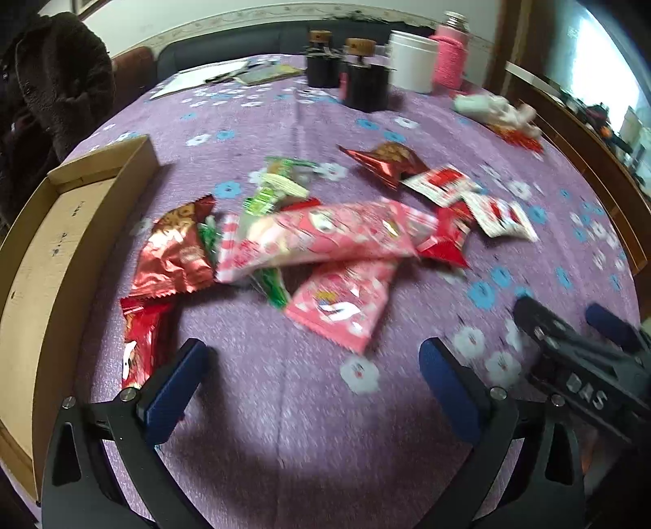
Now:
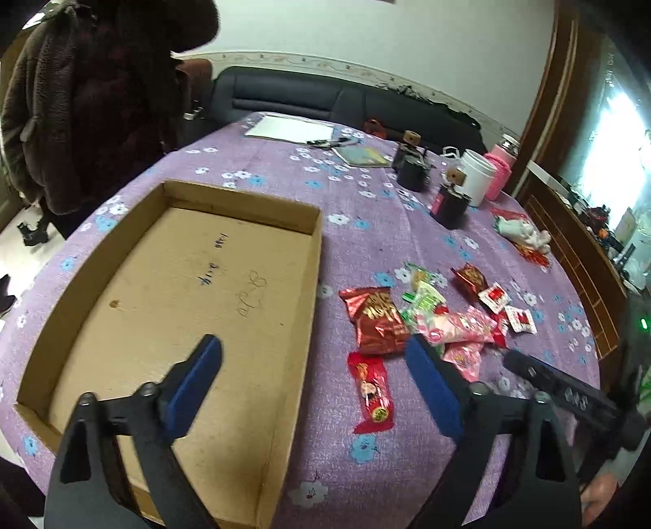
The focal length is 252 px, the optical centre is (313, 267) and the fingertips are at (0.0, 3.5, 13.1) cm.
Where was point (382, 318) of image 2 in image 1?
[170, 242]
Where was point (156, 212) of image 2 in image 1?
[49, 203]
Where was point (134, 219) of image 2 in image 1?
[27, 217]
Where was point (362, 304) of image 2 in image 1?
[156, 228]
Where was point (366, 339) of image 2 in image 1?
[142, 278]
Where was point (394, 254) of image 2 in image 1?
[257, 155]
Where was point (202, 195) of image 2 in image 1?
[69, 173]
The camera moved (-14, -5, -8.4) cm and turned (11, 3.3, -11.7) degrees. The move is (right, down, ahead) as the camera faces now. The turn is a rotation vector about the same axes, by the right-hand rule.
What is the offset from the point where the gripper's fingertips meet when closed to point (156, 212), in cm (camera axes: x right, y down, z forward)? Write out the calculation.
In image 1: (49, 203)
Lens distortion: too large to triangulate
Depth by eye ≈ 25.2 cm
Right of the camera ≈ -18.6 cm
Down from the camera ≈ -6.6 cm
Offset = (right, down, depth) - fingertips = (-18.6, -6.6, 25.2) - (0.0, 3.5, 13.1) = (-18.6, -10.1, 12.1) cm
Between the fingers? no
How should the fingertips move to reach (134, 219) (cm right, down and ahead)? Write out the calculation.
In image 1: (27, 217)
Lens distortion: too large to triangulate
Depth by eye ≈ 21.6 cm
Right of the camera ≈ -19.1 cm
Down from the camera ≈ -5.1 cm
Offset = (right, down, depth) - fingertips = (-19.1, -5.1, 21.6) - (0.0, 3.5, 13.1) = (-19.1, -8.6, 8.5) cm
Between the fingers? no
